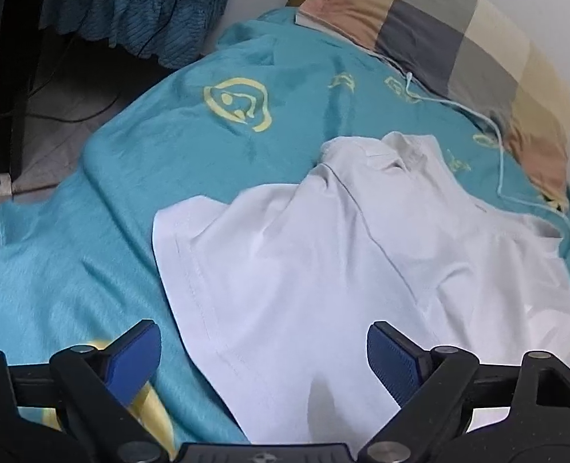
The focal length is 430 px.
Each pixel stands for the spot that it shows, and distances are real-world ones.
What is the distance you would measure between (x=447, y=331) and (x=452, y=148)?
39.4 centimetres

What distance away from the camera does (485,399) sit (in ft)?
0.306

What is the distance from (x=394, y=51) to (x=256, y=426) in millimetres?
762

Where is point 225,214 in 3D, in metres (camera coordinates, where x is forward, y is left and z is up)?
(0.253, 0.035, 0.010)

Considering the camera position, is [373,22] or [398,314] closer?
[398,314]

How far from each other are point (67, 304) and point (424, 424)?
0.548 feet

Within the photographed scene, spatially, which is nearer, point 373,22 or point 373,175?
point 373,175

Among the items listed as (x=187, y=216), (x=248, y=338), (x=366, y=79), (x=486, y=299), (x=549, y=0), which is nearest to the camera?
(x=248, y=338)

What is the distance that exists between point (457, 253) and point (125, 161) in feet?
0.933

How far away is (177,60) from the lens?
80.6 cm

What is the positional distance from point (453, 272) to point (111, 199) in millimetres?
242

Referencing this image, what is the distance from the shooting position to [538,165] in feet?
2.615

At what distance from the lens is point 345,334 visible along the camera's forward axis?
9.15 inches

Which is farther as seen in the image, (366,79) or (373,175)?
(366,79)

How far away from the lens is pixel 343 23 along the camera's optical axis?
747mm

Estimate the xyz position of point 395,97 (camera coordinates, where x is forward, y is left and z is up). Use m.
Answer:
(0.632, -0.176, 0.210)

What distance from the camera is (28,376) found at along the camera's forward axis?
8.5cm

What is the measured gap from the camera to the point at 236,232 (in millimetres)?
247

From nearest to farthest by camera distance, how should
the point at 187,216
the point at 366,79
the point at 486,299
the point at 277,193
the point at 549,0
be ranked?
the point at 187,216 → the point at 277,193 → the point at 486,299 → the point at 366,79 → the point at 549,0

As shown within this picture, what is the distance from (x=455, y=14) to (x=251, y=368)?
0.890 meters

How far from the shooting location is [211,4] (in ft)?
2.517

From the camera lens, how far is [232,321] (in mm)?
199

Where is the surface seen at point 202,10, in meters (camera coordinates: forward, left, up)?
(0.749, 0.158, 0.435)
